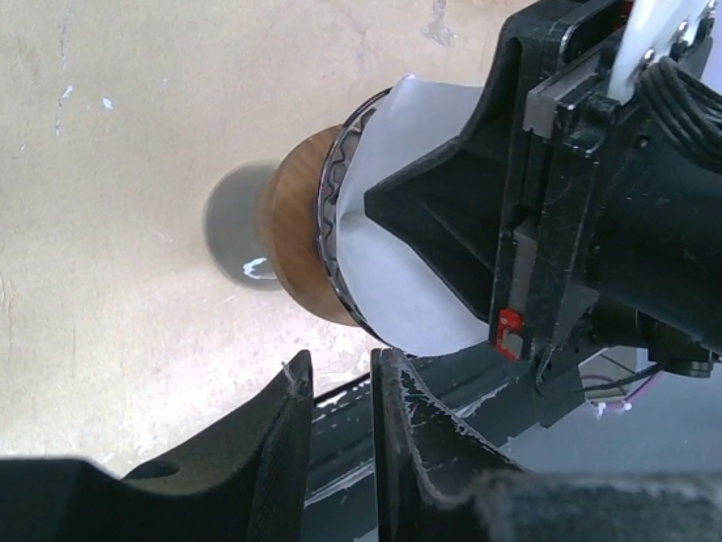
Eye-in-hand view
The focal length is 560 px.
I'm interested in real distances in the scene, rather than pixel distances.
spatial distance the spot at column 43, row 106 to the spot at column 165, row 20	9.4cm
3D distance between the spot at column 544, row 464 and the spot at column 649, row 207	45.7cm
depth of the spot at column 425, row 90	19.9cm
